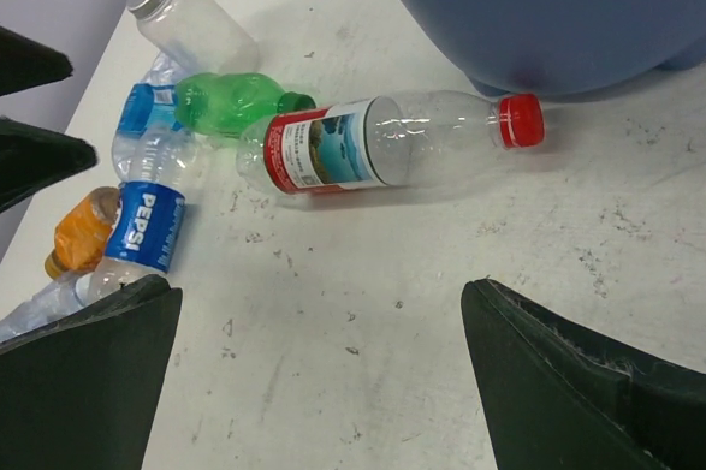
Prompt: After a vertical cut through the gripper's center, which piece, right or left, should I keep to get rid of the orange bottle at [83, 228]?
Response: right

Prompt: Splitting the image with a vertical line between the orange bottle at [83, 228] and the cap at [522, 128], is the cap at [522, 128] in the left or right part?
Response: right

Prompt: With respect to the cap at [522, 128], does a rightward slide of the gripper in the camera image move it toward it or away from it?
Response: toward it

